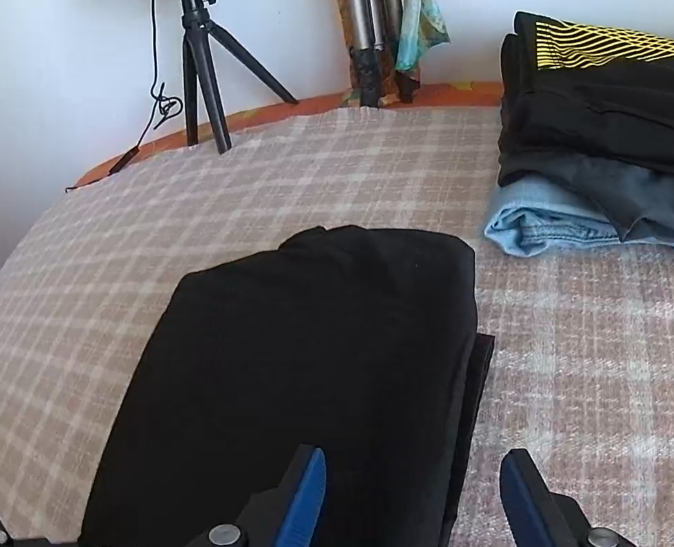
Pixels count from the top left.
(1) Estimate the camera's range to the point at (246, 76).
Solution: 53.1 cm
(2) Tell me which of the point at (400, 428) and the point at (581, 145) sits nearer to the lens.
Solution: The point at (400, 428)
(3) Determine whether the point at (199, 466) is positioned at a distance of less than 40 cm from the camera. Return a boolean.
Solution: True
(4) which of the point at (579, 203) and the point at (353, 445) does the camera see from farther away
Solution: The point at (579, 203)
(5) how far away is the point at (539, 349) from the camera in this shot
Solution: 18.4 cm
